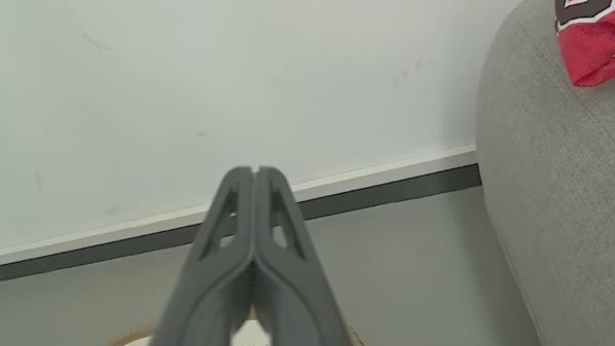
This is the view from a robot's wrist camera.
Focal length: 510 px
Q1. Estimate the distance between the camera and point <529, 173>. Reply in plain English.
A1. 36.7 cm from the camera.

Q2. hey which is further back, point <205, 94> or point <180, 243>
Reply in plain English.
A2. Point <180, 243>, it's more distant.

Q3. How far do you reckon point <4, 116> is from point <529, 173>? Reply in plain English.
A3. That's roughly 65.7 cm.

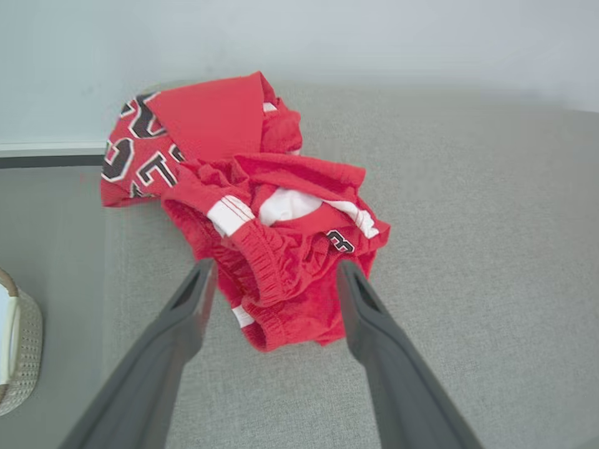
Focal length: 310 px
Q4. Estimate the distance between the camera and the basket @ <26, 353>. Reply in plain English.
A4. 37.8 cm from the camera.

Q5. hey which is further back, the seat @ <505, 249> or point <551, 84>
Reply in plain English.
A5. Point <551, 84>, it's more distant.

Q6. How far do you reckon the seat @ <505, 249> is from the basket @ <26, 353>? Reply in plain English.
A6. That's roughly 63.8 cm.

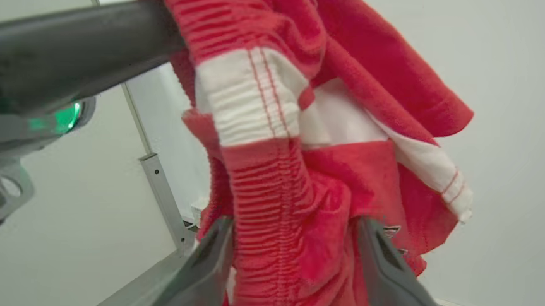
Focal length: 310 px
Q7. Estimate the distance between the camera and point <159, 170>. Reply in plain English.
A7. 83.1 cm from the camera.

Q8. hey which is further back, point <509, 147> or point <40, 199>
Reply in plain English.
A8. Point <40, 199>, it's more distant.

Q9. How far do you reckon point <40, 199> is from point <509, 147>? Reply in plain English.
A9. That's roughly 84.4 cm.

